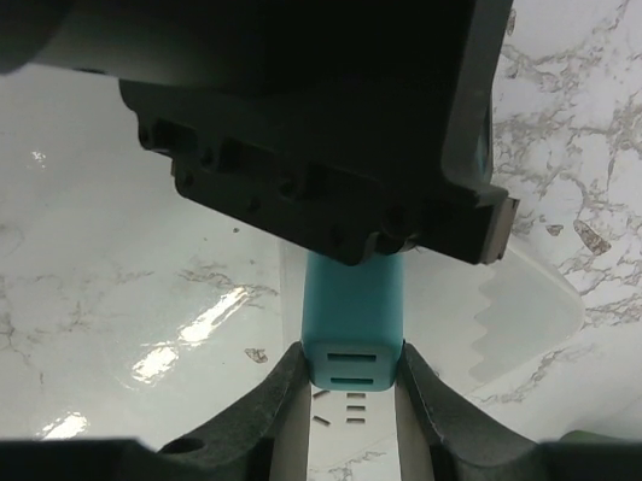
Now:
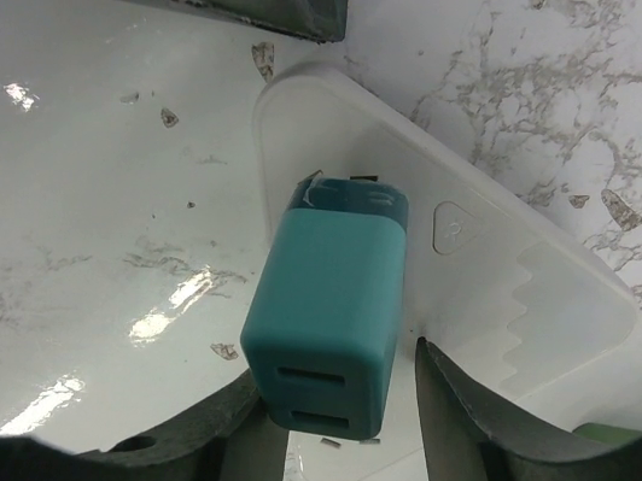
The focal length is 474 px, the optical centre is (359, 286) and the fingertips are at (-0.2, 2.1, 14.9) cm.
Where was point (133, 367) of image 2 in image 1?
[180, 367]
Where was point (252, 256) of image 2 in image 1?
[283, 272]
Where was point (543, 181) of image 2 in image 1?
[524, 213]
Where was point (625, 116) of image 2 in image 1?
[589, 160]
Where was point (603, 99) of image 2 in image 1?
[570, 147]
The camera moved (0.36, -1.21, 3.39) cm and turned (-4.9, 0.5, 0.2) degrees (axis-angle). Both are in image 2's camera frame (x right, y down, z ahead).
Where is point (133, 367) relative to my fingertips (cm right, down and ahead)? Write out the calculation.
Same point in image 1: (180, 367)
Lens distortion: small
With the camera's turn undone = (180, 367) rotated by (4.9, -0.5, -0.2) degrees = (177, 327)
Shift in x = 177 − 133 = 44 px
Pixels from centre = 177 − 359 = -182 px
Depth = (focal length × move right − pixels from centre × move ahead) ÷ shift = (474 × 0.36 − (-182) × 3.39) ÷ 44 = (170.64 − (-616.98)) ÷ 44 = 787.62 ÷ 44 = 17.9 cm
Right of the camera = (x − centre x) × depth ÷ focal length = (133 − 359) × 17.9 ÷ 474 = -8.5 cm
Down from the camera = (y − centre y) × depth ÷ focal length = (367 − 286) × 17.9 ÷ 474 = 3.1 cm
From the fingertips = (right, down, depth) − fingertips = (-8.5, 3.1, 17.9) − (-0.2, 2.1, 14.9) = (-8.3, 1.0, 3.0) cm
Between the fingers? no
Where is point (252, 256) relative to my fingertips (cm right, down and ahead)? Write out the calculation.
Same point in image 1: (283, 272)
Lens distortion: small
With the camera's turn undone = (283, 272) rotated by (4.9, -0.5, -0.2) degrees = (278, 231)
Shift in x = 278 − 252 = 26 px
Pixels from centre = 278 − 359 = -81 px
Depth = (focal length × move right − pixels from centre × move ahead) ÷ shift = (474 × 0.36 − (-81) × 3.39) ÷ 26 = (170.64 − (-274.59)) ÷ 26 = 445.23 ÷ 26 = 17.1 cm
Right of the camera = (x − centre x) × depth ÷ focal length = (252 − 359) × 17.1 ÷ 474 = -3.9 cm
Down from the camera = (y − centre y) × depth ÷ focal length = (256 − 286) × 17.1 ÷ 474 = -1.1 cm
From the fingertips = (right, down, depth) − fingertips = (-3.9, -1.1, 17.1) − (-0.2, 2.1, 14.9) = (-3.7, -3.2, 2.2) cm
Between the fingers? no
